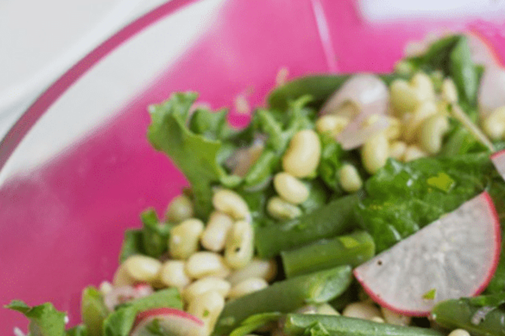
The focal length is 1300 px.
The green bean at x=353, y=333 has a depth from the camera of 13.5in.
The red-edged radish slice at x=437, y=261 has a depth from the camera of 14.2in.
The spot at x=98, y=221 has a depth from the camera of 16.3in.
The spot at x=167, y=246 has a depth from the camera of 15.9in.
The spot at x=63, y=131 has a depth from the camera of 15.6in.
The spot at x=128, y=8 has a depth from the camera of 17.9in.
